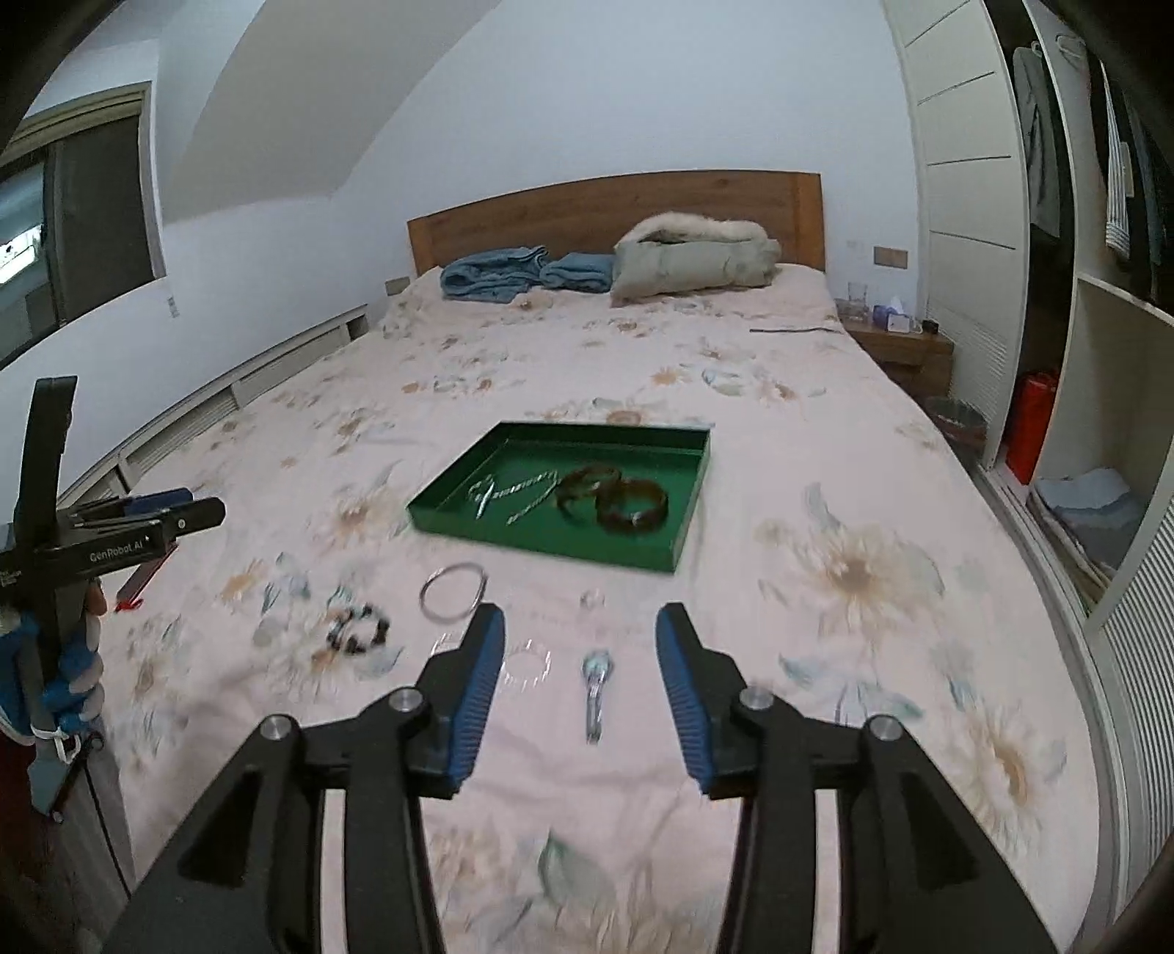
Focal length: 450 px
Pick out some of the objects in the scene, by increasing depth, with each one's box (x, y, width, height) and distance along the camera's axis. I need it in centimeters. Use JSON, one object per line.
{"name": "brown bracelet", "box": [595, 479, 73, 55], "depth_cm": 47.2}
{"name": "brown bracelet", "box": [555, 464, 66, 53], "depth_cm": 50.9}
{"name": "green tray", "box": [407, 422, 302, 150], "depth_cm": 54.1}
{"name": "wooden nightstand", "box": [842, 320, 112, 78], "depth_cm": 122.3}
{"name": "gray pillow", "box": [611, 239, 170, 64], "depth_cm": 125.3}
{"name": "blue folded blanket", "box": [539, 252, 75, 42], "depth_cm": 145.8}
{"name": "blue folded blanket", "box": [440, 246, 107, 57], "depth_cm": 151.6}

